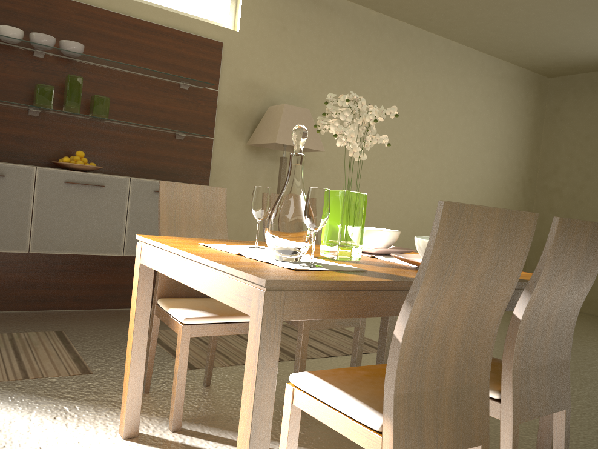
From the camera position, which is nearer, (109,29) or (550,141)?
(109,29)

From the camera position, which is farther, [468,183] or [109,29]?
[468,183]

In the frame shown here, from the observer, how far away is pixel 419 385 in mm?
1313

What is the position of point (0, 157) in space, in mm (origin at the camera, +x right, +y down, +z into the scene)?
(-2048, -461, 3669)

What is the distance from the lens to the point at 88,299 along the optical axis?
13.4ft

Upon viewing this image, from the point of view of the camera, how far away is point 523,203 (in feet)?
23.4

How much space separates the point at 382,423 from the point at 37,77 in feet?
11.6

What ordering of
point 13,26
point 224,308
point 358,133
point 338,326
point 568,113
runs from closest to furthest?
point 358,133
point 224,308
point 338,326
point 13,26
point 568,113

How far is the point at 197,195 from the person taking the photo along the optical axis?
2.66 metres

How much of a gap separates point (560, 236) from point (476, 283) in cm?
41

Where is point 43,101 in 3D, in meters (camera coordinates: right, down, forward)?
(-1.72, -0.83, 3.60)

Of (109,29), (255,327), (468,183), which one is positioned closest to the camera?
(255,327)

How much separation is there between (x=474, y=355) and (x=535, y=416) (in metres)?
0.45

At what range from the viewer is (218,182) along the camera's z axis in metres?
4.65

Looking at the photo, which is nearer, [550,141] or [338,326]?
[338,326]

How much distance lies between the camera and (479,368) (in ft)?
4.71

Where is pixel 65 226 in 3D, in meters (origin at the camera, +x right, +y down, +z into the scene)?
(-1.58, 0.02, 3.62)

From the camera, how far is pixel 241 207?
479 cm

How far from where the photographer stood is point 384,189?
5.73 m

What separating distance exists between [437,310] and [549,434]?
3.80ft

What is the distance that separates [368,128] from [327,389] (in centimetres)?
434

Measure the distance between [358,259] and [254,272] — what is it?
69cm

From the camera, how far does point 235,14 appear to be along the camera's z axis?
469 cm
